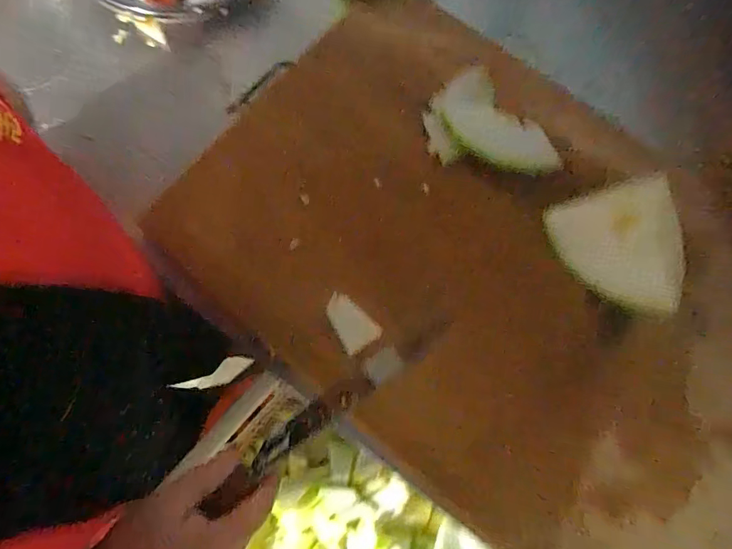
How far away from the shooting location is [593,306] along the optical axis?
491 mm

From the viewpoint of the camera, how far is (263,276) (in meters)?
0.48

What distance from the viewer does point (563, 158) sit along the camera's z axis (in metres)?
0.51

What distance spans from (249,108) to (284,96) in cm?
4.2

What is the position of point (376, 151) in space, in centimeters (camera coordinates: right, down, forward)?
(1.0, -13.8, 51.6)

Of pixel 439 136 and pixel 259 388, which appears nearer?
pixel 259 388

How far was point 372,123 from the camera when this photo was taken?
0.52 metres

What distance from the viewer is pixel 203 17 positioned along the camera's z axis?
579 millimetres

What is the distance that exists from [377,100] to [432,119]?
0.217 ft

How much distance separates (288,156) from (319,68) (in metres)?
0.12

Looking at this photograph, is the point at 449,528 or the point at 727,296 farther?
the point at 449,528

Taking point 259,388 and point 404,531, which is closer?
point 259,388

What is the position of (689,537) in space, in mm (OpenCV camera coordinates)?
(287, 235, 435)

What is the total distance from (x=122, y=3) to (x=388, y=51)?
35.2 centimetres

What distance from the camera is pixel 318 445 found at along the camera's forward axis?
0.70 meters

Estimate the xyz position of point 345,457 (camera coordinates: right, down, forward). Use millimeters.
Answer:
(-33, 274, 690)

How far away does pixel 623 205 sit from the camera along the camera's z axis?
17.28 inches

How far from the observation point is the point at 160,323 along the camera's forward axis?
0.45m

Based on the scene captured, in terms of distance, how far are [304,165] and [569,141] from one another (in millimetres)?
290

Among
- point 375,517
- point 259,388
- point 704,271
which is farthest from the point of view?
point 375,517

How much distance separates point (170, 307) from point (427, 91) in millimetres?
364

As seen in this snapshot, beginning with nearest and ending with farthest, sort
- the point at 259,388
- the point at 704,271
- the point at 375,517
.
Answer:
the point at 259,388
the point at 704,271
the point at 375,517

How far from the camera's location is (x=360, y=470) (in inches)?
26.68
